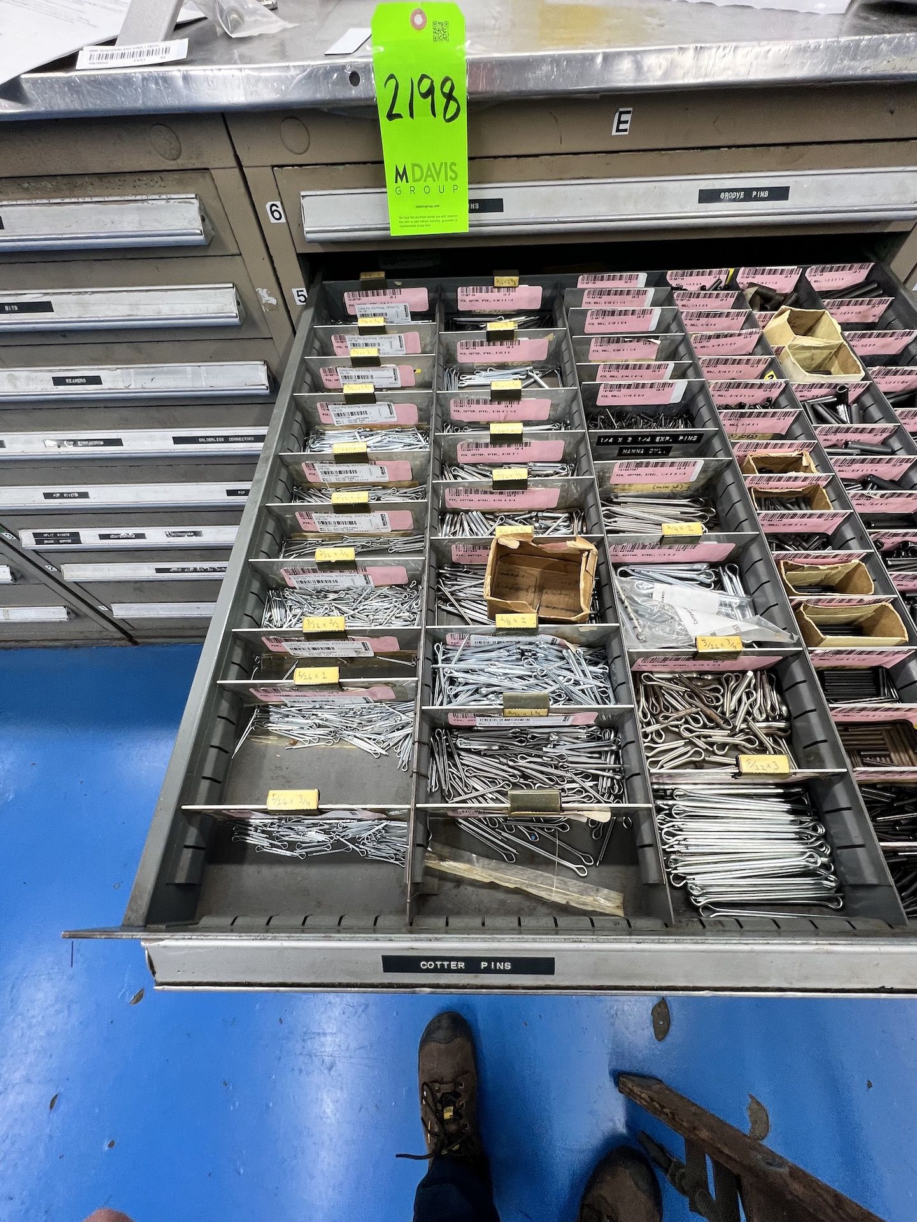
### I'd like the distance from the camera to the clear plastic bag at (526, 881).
The distance from the camera to the clear plastic bag at (526, 881) comes out to 46.6 centimeters.

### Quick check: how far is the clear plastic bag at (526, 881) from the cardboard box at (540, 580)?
The estimated distance from the cardboard box at (540, 580) to the clear plastic bag at (526, 881) is 25.1 centimeters.

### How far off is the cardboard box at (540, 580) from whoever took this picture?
From the look of it, the cardboard box at (540, 580) is 58.4 centimeters from the camera.

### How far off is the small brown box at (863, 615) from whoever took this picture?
The distance between the lens and the small brown box at (863, 615) is 52.5 centimeters.

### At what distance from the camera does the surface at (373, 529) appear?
Seen from the camera, the surface at (373, 529) lies at a depth of 59.8 centimeters.

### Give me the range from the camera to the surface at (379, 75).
The distance between the lens and the surface at (379, 75) is 47.1 centimeters.

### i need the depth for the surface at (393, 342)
The z-distance from the camera to the surface at (393, 342) is 65.2 centimeters.

